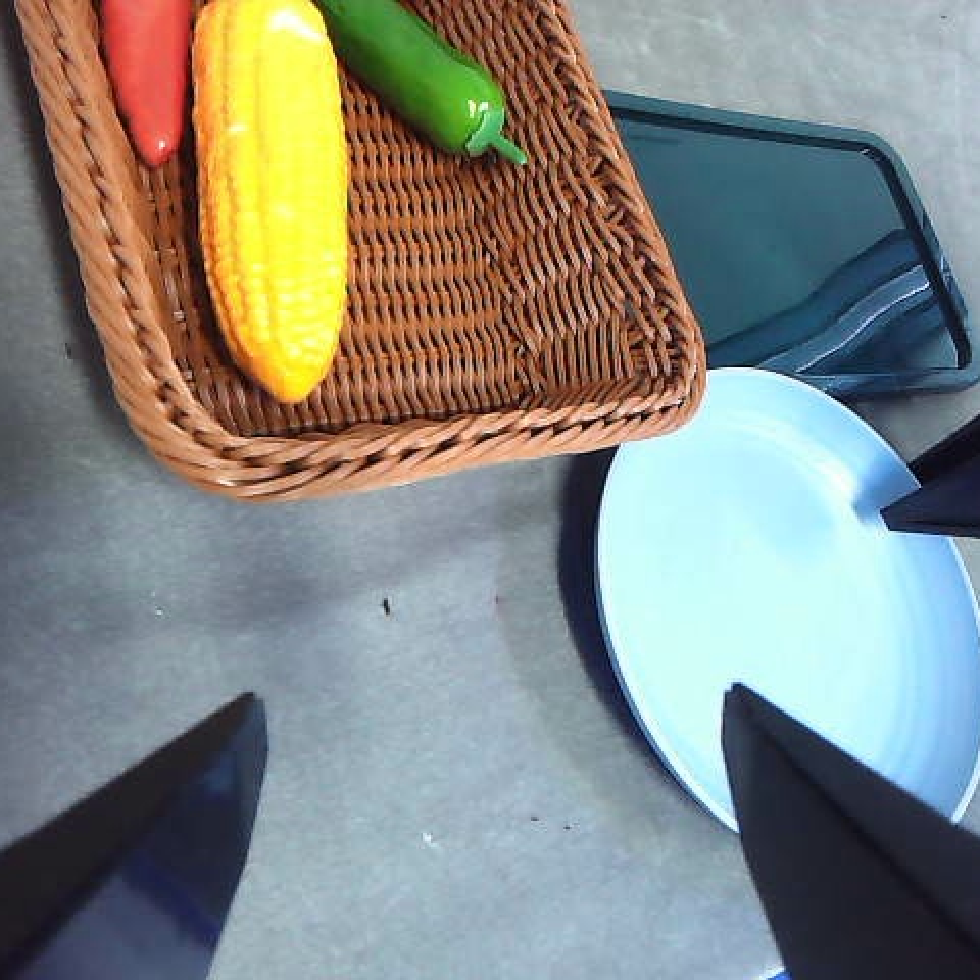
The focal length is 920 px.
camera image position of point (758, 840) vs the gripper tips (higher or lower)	lower
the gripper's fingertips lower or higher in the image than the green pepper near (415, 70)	lower
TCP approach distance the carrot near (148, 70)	21.3 cm
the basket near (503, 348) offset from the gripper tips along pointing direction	24.4 cm
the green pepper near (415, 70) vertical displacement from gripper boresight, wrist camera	up 9.6 cm
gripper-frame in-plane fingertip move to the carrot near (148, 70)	left 11.0 cm / up 9.2 cm
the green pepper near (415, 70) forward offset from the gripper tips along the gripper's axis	26.9 cm
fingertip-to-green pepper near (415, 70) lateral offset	left 3.1 cm
